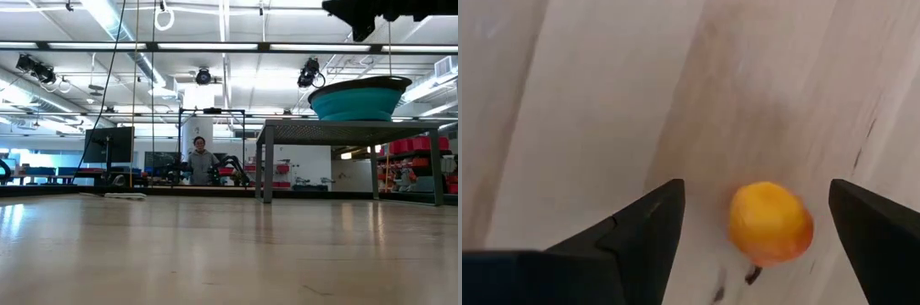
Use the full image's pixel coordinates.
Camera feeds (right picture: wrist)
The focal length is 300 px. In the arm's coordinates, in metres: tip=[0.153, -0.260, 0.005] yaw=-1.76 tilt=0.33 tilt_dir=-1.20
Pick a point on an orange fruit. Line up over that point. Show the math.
Orange fruit: at (770, 223)
Spot straight below the gripper: (759, 195)
Offset right in the picture: about -0.001 m
Offset up in the picture: about -0.006 m
Picture right, in the arm's axes = (cos(yaw), sin(yaw)) = (cos(-1.76), sin(-1.76)) = (-0.188, -0.982)
Picture up, in the arm's axes = (-sin(yaw), cos(yaw)) = (0.982, -0.188)
Move = offset right * picture right + offset up * picture up = -0.001 * (-0.188, -0.982) + (-0.006) * (0.982, -0.188) = (-0.006, 0.002) m
Target = tip + move = (0.153, -0.260) + (-0.006, 0.002) = (0.147, -0.258) m
Distance to move = sqrt((-0.006)^2 + 0.002^2) = 0.006 m
Lined up to begin with (within 0.02 m)? 0.006 < 0.02, so yes
